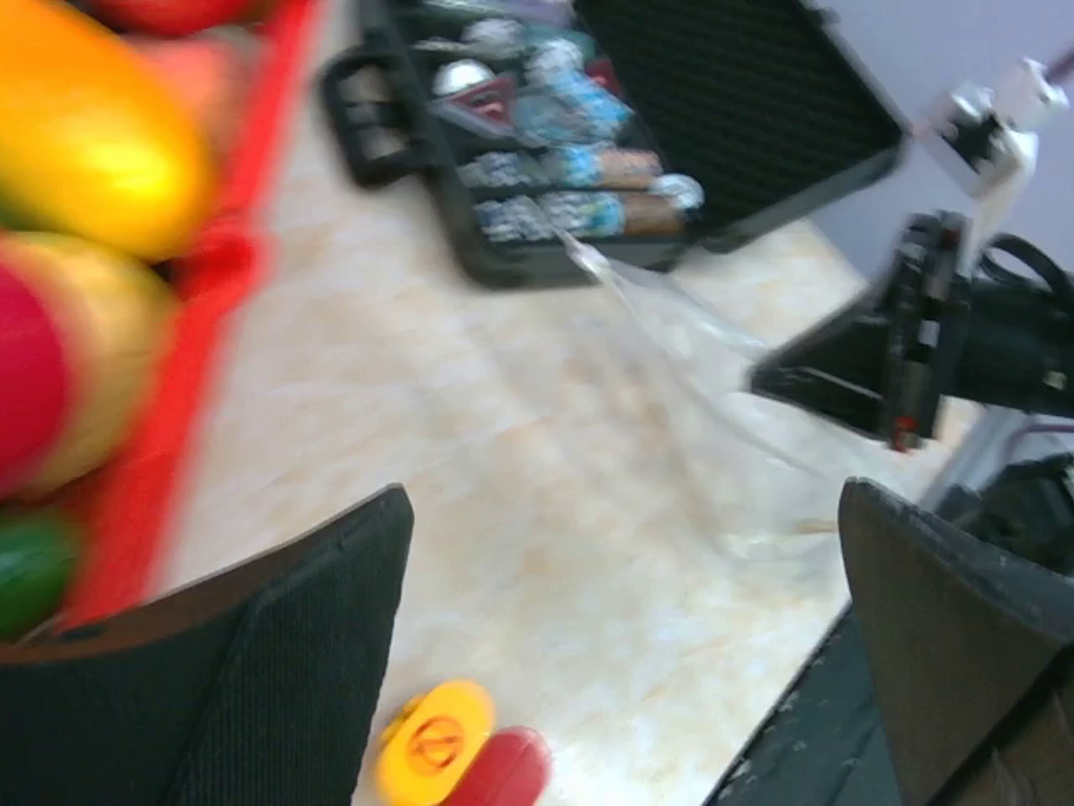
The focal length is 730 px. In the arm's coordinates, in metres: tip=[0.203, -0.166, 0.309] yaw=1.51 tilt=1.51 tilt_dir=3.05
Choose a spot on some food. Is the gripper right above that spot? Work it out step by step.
Food: pixel (46, 118)
Going straight down, the gripper lands at: (379, 755)
Gap right in the image ≈ -0.157 m
Gap up in the image ≈ 0.116 m
Image right, in the arm's axes = (cos(yaw), sin(yaw)) = (cos(1.51), sin(1.51)) = (0.061, 0.998)
Image up, in the arm's axes = (-sin(yaw), cos(yaw)) = (-0.998, 0.061)
Move = gap right * image right + gap up * image up = -0.157 * (0.061, 0.998) + 0.116 * (-0.998, 0.061) = (-0.125, -0.150) m
Goal = tip + move = (0.203, -0.166) + (-0.125, -0.150) = (0.078, -0.316) m
Length of the move = sqrt((-0.125)^2 + (-0.150)^2) = 0.195 m
Lined up (within 0.02 m)? 0.195 >= 0.02, so no
